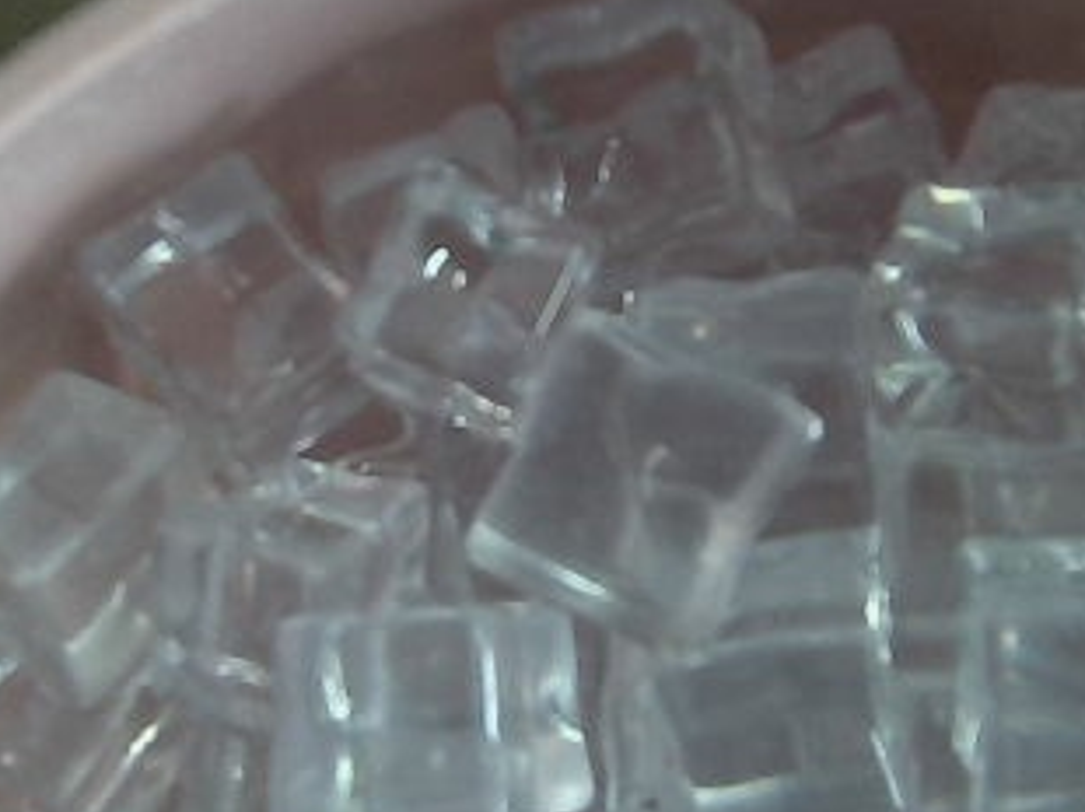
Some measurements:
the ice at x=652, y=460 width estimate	0.02 m
